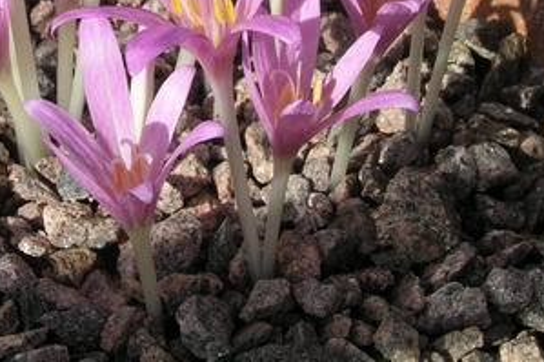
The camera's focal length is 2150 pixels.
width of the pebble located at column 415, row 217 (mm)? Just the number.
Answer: 18
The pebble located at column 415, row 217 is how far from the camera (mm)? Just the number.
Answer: 504
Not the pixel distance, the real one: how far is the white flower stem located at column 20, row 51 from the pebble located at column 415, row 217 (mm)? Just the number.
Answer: 101
